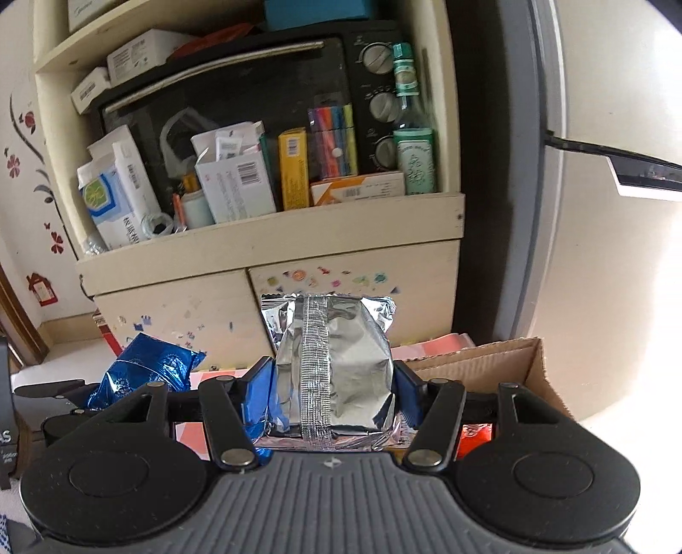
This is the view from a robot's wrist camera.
Q: Tell which is farther away: the black toaster oven at (239, 98) or pixel (76, 347).
A: Pixel (76, 347).
Q: Camera-to-pixel (184, 55) range?
A: 302 millimetres.
Q: quick check: pixel (216, 510) or the silver foil packet at (333, 358) closer to cam?
A: Pixel (216, 510).
Q: Find the distance between pixel (573, 173) and the camera.
A: 223 millimetres.
Q: What distance separates pixel (324, 517) from the camera?
A: 42 millimetres.
Q: Range to pixel (300, 209)?
A: 352 millimetres.
Q: Roughly how far is the black toaster oven at (239, 98) from the silver foil packet at (333, 358) in the actual scene?
A: 377 millimetres.
Q: Camera-to-pixel (510, 195) range?
A: 353 millimetres.
